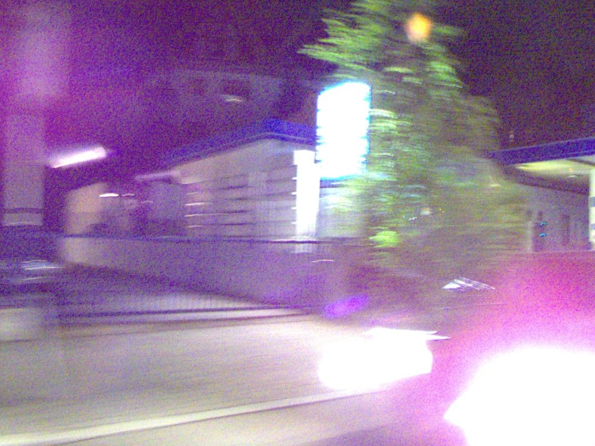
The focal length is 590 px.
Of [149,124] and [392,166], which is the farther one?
[149,124]

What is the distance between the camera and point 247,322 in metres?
8.99

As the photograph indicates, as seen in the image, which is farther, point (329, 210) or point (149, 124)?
point (149, 124)

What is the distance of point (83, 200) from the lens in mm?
25214

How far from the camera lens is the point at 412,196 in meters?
10.8

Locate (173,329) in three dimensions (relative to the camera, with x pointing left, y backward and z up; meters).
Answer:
(1.80, -8.33, -1.47)

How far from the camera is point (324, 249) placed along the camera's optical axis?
11230 mm

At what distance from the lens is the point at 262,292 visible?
12675 millimetres

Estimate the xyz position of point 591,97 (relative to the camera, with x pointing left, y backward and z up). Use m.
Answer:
(-24.61, -52.71, 10.19)

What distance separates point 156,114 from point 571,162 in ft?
71.7

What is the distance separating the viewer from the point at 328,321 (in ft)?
31.1

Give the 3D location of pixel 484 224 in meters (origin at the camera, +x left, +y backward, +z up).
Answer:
(-3.51, -11.59, -0.03)

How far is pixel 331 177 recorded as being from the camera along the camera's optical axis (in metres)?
12.6

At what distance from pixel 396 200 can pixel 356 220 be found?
97 cm

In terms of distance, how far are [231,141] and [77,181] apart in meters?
8.35

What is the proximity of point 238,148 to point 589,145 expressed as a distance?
15324mm

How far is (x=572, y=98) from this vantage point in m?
53.2

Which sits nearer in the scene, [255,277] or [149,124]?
[255,277]

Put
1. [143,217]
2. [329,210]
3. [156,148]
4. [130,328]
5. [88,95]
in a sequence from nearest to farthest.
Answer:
[130,328] < [329,210] < [143,217] < [88,95] < [156,148]

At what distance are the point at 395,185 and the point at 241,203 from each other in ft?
18.7

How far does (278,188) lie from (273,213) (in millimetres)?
560

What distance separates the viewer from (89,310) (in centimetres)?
902

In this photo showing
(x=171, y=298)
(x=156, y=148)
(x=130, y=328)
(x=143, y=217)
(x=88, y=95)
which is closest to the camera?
(x=130, y=328)
